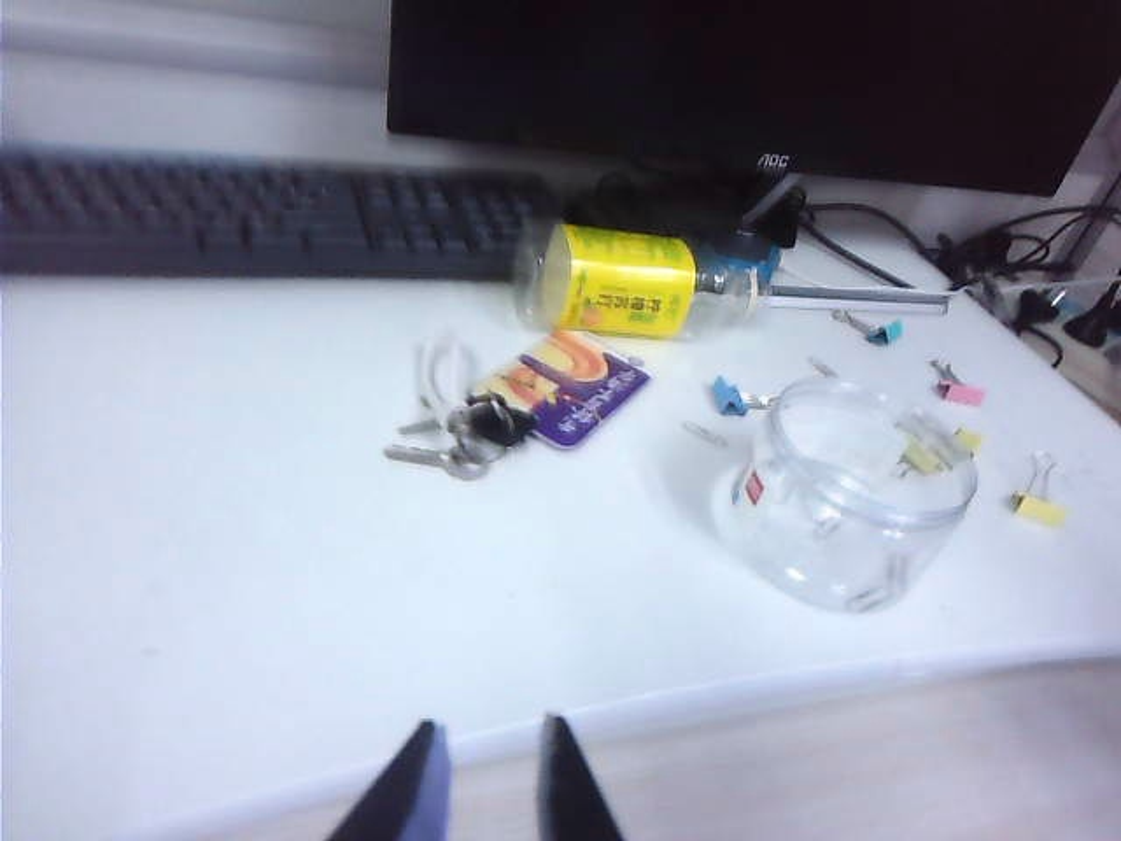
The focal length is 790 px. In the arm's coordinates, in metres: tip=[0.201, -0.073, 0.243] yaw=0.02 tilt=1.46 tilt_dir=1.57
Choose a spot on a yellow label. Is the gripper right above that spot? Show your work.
Yellow label: pixel (631, 279)
Where the gripper would land: below the picture
Offset right in the picture ≈ 0.065 m
Offset up in the picture ≈ 0.395 m
Picture right, in the arm's axes = (cos(yaw), sin(yaw)) = (cos(0.02), sin(0.02)) = (1.000, 0.020)
Picture up, in the arm's axes = (-sin(yaw), cos(yaw)) = (-0.020, 1.000)
Move = offset right × picture right + offset up × picture up = 0.065 × (1.000, 0.020) + 0.395 × (-0.020, 1.000) = (0.057, 0.396) m
New position = tip + move = (0.201, -0.073) + (0.057, 0.396) = (0.258, 0.323) m
Distance to move = √(0.057² + 0.396²) = 0.400 m
Lined up (within 0.02 m)? 0.400 ≥ 0.02, so no
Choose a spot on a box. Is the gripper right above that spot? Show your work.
Box: pixel (852, 501)
Where the gripper would land: below the picture
Offset right in the picture ≈ 0.155 m
Offset up in the picture ≈ 0.209 m
Picture right, in the arm's axes = (cos(yaw), sin(yaw)) = (cos(0.02), sin(0.02)) = (1.000, 0.020)
Picture up, in the arm's axes = (-sin(yaw), cos(yaw)) = (-0.020, 1.000)
Move = offset right × picture right + offset up × picture up = 0.155 × (1.000, 0.020) + 0.209 × (-0.020, 1.000) = (0.151, 0.212) m
New position = tip + move = (0.201, -0.073) + (0.151, 0.212) = (0.352, 0.139) m
Distance to move = √(0.151² + 0.212²) = 0.260 m
Lined up (within 0.02 m)? 0.260 ≥ 0.02, so no
